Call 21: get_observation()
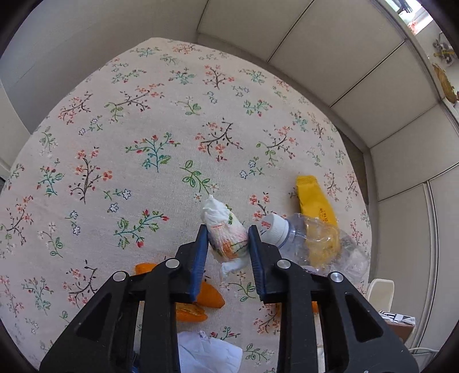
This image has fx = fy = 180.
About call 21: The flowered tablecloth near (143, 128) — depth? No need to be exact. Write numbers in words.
eighteen centimetres

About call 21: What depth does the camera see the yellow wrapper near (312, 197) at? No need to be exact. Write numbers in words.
twenty-two centimetres

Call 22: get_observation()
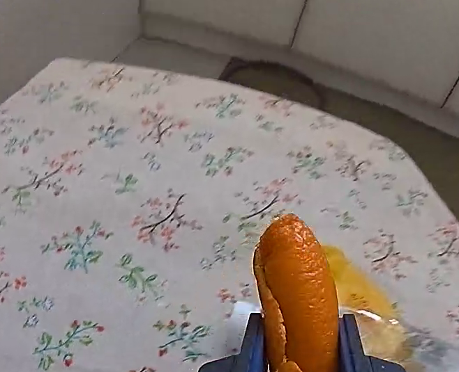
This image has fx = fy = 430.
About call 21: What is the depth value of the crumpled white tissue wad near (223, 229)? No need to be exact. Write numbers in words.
eleven centimetres

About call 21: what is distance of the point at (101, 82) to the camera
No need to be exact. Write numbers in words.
seventeen centimetres

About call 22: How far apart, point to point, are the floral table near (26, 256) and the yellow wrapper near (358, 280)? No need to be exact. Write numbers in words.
twenty-seven centimetres

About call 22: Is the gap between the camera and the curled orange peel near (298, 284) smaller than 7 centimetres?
no

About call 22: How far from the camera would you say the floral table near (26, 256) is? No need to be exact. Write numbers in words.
thirty-one centimetres

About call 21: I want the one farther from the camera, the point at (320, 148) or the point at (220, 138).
the point at (320, 148)

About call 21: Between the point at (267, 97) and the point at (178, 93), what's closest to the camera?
the point at (178, 93)

